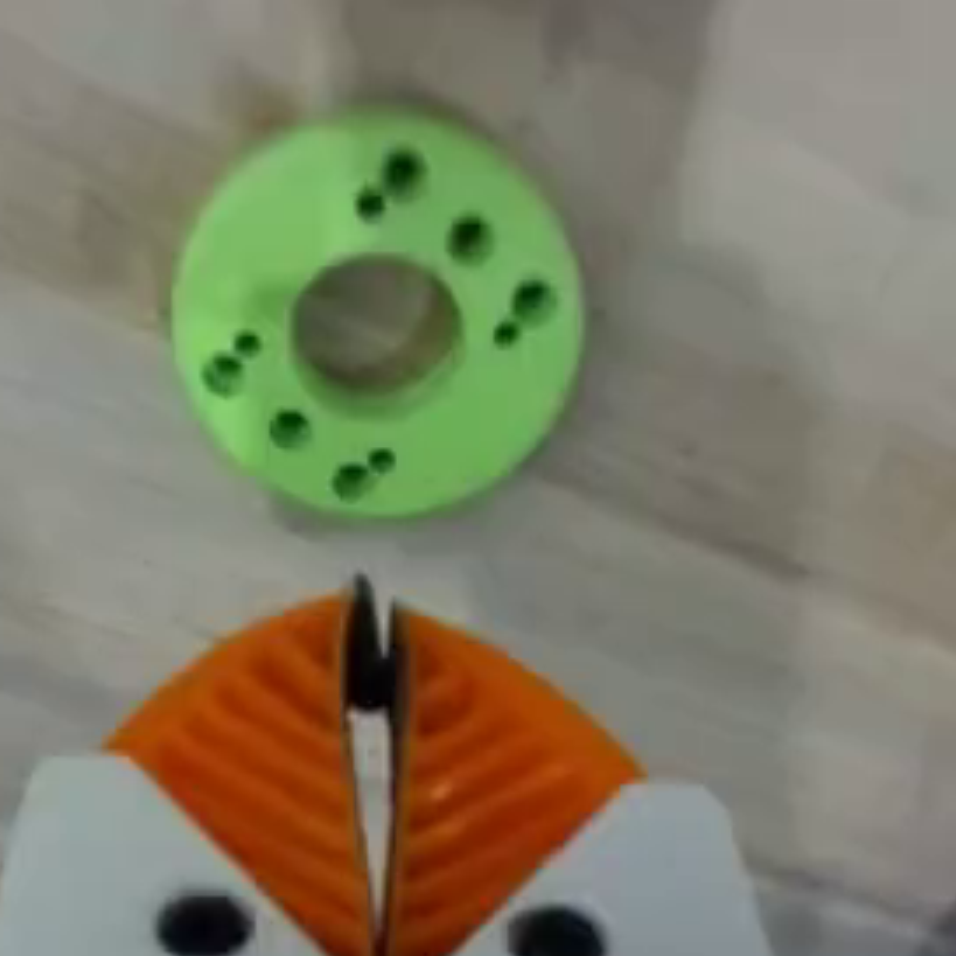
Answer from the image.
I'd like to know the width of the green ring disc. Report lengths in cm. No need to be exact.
9
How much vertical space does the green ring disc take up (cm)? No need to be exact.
2
